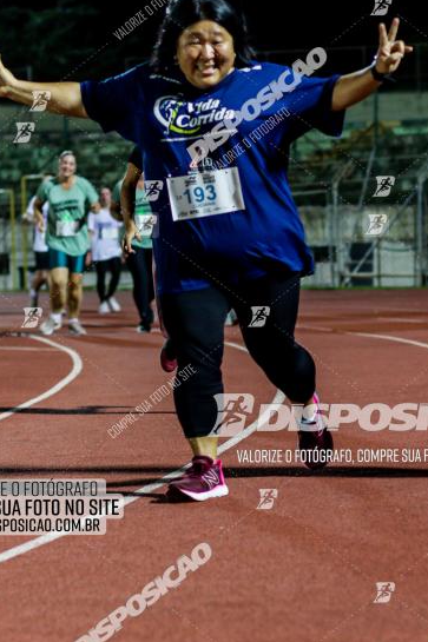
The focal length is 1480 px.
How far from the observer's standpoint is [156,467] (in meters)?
7.85

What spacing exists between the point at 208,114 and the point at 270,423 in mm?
3594

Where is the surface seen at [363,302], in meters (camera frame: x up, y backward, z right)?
(0.35, -27.66, 2.80)

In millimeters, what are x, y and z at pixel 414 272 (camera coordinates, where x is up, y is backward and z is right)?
(1101, -33630, 4562)

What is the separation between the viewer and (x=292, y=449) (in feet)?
27.9

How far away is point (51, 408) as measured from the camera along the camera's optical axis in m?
10.9

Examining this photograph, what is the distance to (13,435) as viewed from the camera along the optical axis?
366 inches

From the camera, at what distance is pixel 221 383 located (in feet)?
22.4

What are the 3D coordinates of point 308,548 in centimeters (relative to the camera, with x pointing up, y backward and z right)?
(-87, -568, 36)

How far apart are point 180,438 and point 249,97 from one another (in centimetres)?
300

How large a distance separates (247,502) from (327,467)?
3.44 ft

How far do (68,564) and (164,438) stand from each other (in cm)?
349

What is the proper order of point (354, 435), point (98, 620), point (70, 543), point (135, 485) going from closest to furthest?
point (98, 620) → point (70, 543) → point (135, 485) → point (354, 435)

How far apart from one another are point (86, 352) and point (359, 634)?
1211 cm

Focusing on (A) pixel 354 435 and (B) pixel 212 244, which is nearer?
(B) pixel 212 244

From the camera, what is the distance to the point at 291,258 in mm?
6812

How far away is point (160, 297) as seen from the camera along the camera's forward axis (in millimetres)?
6781

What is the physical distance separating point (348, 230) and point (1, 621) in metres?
30.4

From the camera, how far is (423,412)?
10.0 m

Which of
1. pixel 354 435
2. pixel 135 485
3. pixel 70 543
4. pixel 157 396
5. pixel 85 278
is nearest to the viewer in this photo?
pixel 70 543

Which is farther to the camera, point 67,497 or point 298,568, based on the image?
point 67,497

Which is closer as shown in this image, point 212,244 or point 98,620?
point 98,620

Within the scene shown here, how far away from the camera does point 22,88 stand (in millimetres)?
6433
